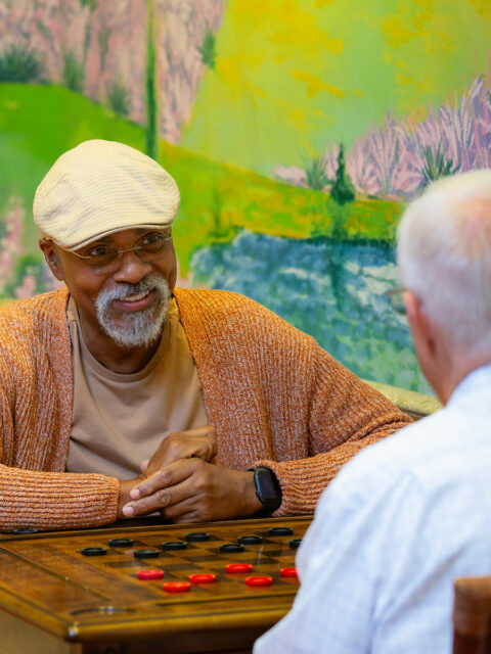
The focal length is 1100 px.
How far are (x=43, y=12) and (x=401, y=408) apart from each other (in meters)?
2.88

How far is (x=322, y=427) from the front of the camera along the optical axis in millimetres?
3254

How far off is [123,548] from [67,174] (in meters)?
1.17

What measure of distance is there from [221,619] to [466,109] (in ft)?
7.33

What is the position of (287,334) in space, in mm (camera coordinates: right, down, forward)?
(128, 23, 3324)

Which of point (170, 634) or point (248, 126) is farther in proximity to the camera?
point (248, 126)

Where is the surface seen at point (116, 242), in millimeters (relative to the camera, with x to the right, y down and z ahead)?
(-349, -228, 2969)

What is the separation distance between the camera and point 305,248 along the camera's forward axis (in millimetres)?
4496

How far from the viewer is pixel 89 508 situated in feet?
8.63

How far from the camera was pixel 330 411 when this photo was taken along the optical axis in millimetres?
3244

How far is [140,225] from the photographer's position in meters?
2.93

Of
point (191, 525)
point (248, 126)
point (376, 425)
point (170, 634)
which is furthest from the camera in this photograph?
point (248, 126)

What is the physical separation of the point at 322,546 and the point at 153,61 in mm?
4229

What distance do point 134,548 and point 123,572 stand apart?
8.9 inches

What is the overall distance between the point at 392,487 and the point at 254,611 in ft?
1.76

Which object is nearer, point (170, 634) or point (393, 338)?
point (170, 634)

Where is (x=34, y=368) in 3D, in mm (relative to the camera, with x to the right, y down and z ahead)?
(-586, 115, 3053)

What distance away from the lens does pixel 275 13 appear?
15.0 feet

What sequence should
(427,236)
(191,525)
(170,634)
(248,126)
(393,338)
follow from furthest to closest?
(248,126) > (393,338) > (191,525) > (170,634) > (427,236)

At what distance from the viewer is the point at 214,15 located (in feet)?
16.3

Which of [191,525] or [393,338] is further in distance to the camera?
[393,338]

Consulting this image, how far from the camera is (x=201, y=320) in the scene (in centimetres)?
333

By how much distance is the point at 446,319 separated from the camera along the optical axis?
4.86 feet
